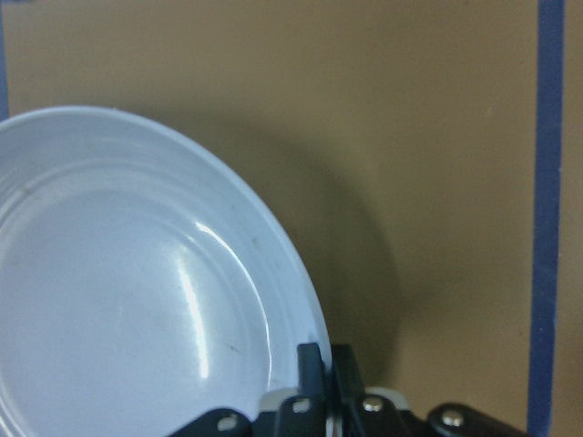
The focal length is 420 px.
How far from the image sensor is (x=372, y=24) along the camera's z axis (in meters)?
0.170

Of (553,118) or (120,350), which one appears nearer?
(553,118)

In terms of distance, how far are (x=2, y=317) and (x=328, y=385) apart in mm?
152

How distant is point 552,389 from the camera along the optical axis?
17.5 cm

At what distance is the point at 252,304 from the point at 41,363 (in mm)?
104

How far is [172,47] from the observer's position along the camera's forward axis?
0.590 ft

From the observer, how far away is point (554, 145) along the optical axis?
16.6 centimetres

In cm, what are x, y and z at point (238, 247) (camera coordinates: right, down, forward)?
(-2.4, 1.3, 17.0)

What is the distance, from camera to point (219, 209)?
0.553ft

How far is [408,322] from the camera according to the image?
17.9 cm

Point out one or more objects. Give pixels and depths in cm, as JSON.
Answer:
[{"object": "light blue plate", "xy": [137, 300], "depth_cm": 18.1}]

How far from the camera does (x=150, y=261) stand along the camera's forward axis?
0.585 feet

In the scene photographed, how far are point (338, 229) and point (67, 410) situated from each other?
149 mm

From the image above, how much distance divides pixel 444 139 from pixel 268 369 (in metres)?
0.119

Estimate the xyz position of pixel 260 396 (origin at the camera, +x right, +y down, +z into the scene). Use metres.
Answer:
(-0.015, 0.077, 0.178)

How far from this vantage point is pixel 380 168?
17.5 cm

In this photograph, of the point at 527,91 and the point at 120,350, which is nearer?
the point at 527,91
